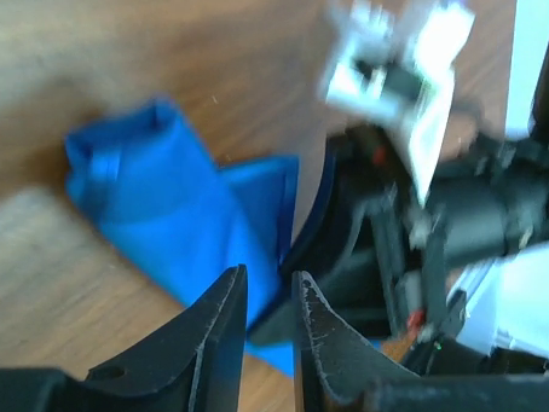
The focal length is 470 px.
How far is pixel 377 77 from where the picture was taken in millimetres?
162

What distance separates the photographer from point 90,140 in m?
0.175

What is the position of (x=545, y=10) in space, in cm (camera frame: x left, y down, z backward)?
(-32.7, -23.6, -54.5)

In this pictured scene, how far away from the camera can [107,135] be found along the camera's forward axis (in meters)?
0.178

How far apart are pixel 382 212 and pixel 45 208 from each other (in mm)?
133

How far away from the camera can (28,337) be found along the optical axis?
0.193m

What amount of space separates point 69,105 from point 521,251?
206 mm

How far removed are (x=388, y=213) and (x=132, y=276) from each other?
121 mm

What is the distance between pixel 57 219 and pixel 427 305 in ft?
0.546

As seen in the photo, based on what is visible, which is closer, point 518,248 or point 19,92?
point 19,92

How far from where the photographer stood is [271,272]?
0.251 m

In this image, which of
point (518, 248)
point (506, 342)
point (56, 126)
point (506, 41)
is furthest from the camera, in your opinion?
point (506, 342)

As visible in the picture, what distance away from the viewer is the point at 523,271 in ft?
2.519

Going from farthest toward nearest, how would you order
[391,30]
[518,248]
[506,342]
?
[506,342], [518,248], [391,30]

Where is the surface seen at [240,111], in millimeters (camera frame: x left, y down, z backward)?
(18, -49, -247)

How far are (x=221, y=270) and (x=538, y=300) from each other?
0.739 metres

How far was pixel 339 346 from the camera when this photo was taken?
0.086 metres

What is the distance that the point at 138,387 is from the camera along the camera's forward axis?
0.064 metres

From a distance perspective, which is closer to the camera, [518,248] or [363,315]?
[518,248]

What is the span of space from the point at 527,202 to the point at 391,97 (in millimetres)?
89

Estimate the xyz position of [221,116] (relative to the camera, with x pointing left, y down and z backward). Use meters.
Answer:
(0.026, -0.045, -0.239)

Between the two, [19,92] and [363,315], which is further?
[363,315]

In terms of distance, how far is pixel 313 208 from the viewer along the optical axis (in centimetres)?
24.3
